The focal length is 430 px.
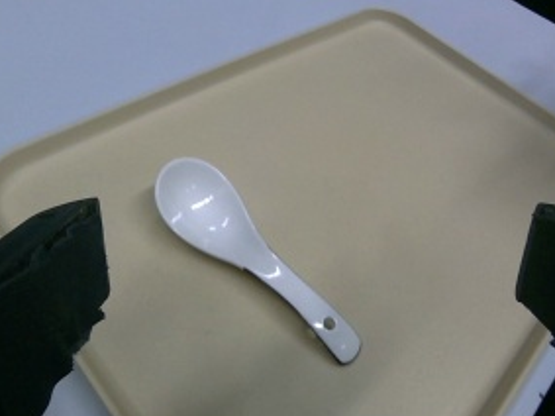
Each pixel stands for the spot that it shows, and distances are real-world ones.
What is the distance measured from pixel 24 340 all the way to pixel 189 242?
0.525 feet

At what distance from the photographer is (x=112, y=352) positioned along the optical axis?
0.629 ft

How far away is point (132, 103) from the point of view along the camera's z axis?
0.892ft

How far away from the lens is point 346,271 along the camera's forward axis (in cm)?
24.0

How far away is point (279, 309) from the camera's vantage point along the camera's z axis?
0.219 metres

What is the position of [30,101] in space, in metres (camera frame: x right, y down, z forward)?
(-0.160, -0.069, 0.272)

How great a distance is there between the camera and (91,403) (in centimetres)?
17.9

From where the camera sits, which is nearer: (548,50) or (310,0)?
(310,0)

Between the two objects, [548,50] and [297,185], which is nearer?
[297,185]

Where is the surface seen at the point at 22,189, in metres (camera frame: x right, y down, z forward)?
(-0.140, -0.010, 0.230)

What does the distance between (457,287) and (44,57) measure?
0.315m

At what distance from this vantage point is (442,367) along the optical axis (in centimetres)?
21.7

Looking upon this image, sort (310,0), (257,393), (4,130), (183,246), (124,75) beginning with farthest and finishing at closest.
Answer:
(310,0) → (124,75) → (4,130) → (183,246) → (257,393)

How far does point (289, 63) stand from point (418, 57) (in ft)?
0.419

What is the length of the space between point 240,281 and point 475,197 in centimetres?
17.7

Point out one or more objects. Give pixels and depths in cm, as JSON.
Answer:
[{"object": "tray", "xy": [406, 163], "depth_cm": 30.1}, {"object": "spoon", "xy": [214, 210], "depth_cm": 23.4}]

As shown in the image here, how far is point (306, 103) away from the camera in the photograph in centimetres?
31.9

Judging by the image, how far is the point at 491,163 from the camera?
1.045 feet
